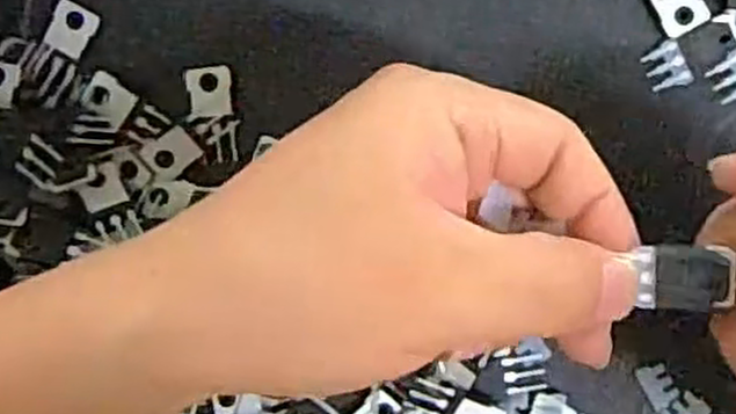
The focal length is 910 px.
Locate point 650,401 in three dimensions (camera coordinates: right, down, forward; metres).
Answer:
(0.101, 0.069, 0.319)

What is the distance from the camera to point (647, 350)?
1.043 ft

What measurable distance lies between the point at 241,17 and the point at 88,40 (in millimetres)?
53

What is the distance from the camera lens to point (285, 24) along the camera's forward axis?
0.32 meters

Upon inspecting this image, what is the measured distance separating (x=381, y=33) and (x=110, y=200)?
0.11m

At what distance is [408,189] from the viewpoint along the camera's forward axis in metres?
0.20

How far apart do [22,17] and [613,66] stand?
0.675 ft

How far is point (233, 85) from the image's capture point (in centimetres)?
32.1

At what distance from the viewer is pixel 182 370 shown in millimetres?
208

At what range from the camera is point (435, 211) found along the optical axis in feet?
0.67

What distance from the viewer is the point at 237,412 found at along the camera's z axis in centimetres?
33.0

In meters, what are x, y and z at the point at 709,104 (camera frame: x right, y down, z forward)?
(0.117, -0.035, 0.303)

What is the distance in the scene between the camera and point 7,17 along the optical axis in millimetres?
318

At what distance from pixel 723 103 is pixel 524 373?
117 millimetres

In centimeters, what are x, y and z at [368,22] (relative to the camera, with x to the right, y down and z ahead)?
(0.0, -6.5, 31.8)

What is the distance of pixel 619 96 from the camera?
31.3 centimetres
